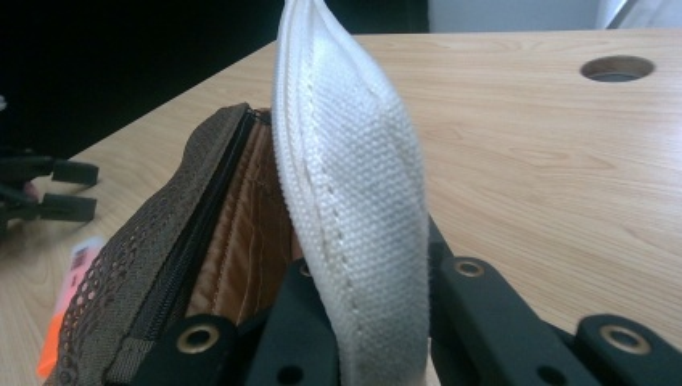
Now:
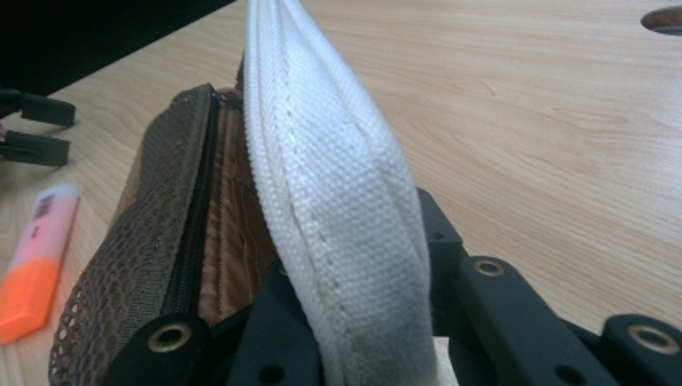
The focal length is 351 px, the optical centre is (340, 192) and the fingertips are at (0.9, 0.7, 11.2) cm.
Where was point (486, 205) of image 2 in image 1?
[456, 234]
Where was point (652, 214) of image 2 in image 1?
[586, 233]
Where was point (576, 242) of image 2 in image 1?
[527, 259]
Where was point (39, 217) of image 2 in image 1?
[76, 268]
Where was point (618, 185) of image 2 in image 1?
[561, 211]
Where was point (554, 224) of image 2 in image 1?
[510, 246]
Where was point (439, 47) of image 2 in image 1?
[416, 99]
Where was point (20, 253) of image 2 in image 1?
[61, 300]
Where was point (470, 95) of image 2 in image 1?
[441, 140]
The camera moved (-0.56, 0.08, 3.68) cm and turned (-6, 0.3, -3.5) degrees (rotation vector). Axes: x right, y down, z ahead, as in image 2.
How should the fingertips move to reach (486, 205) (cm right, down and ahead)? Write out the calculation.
Match in image 1: (456, 234)
Lens distortion: small
With the camera's turn undone = (456, 234) rotated by (6, -0.3, 3.5) degrees = (451, 204)
Disparity in x = 451 − 486 = -35 px
Pixels from centre = 451 − 340 = 111 px
Depth = (focal length × move right − pixels from centre × move ahead) / disparity = (351 × (-0.56) − 111 × 3.68) / (-35) = (-196.56 − 408.48) / (-35) = -605.04 / (-35) = 17.3 cm
Right of the camera = (x − centre x) × depth / focal length = (486 − 340) × 17.3 / 351 = 7.2 cm
Down from the camera = (y − centre y) × depth / focal length = (205 − 192) × 17.3 / 351 = 0.6 cm
From the fingertips = (right, down, depth) − fingertips = (7.2, 0.6, 17.3) − (0.9, 0.7, 11.2) = (6.3, -0.1, 6.1) cm
Between the fingers? no
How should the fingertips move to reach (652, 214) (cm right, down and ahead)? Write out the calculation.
Match in image 1: (586, 233)
Lens distortion: small
With the camera's turn undone = (586, 233) rotated by (6, -0.3, 3.5) degrees = (579, 211)
Disparity in x = 579 − 652 = -73 px
Pixels from centre = 579 − 340 = 239 px
Depth = (focal length × move right − pixels from centre × move ahead) / disparity = (351 × (-0.56) − 239 × 3.68) / (-73) = (-196.56 − 879.52) / (-73) = -1076.08 / (-73) = 14.7 cm
Right of the camera = (x − centre x) × depth / focal length = (652 − 340) × 14.7 / 351 = 13.1 cm
Down from the camera = (y − centre y) × depth / focal length = (214 − 192) × 14.7 / 351 = 0.9 cm
From the fingertips = (right, down, depth) − fingertips = (13.1, 0.9, 14.7) − (0.9, 0.7, 11.2) = (12.2, 0.2, 3.5) cm
Between the fingers? no
